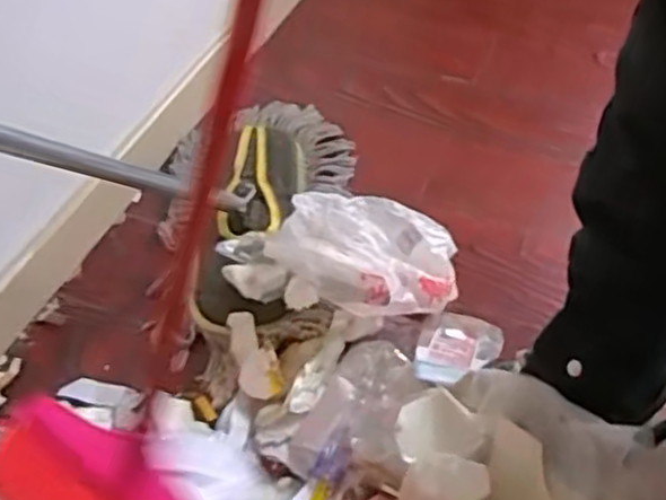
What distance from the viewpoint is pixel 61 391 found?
0.882 metres

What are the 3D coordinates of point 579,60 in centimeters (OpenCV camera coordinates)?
(42.7, -32.7, 123.1)

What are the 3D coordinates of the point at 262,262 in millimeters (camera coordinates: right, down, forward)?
(-79, 12, 902)

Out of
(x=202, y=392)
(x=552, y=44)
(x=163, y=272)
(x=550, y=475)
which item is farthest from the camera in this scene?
(x=552, y=44)

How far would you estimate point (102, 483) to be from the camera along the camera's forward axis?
0.607m

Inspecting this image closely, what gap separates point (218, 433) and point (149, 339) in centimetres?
16.6

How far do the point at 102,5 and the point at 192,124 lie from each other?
21.4cm

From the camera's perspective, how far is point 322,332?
86.6 cm

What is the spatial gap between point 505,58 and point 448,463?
846 millimetres

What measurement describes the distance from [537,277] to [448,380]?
295 millimetres

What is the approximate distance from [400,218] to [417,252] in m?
0.048

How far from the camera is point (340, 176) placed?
107.0 cm

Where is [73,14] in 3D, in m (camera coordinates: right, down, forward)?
(-0.348, -0.325, 1.036)

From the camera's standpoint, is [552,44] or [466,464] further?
[552,44]

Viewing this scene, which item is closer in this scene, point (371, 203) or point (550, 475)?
point (550, 475)

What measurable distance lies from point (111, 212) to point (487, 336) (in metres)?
0.536

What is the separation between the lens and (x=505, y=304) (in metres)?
0.938

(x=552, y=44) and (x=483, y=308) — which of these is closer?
(x=483, y=308)

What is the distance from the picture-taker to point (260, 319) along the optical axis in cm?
89.7

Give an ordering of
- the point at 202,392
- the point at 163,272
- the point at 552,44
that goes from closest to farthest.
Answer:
the point at 202,392 < the point at 163,272 < the point at 552,44

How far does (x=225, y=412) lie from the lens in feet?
2.743

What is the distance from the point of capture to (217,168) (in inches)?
41.60

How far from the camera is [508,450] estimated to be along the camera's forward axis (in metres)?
0.682
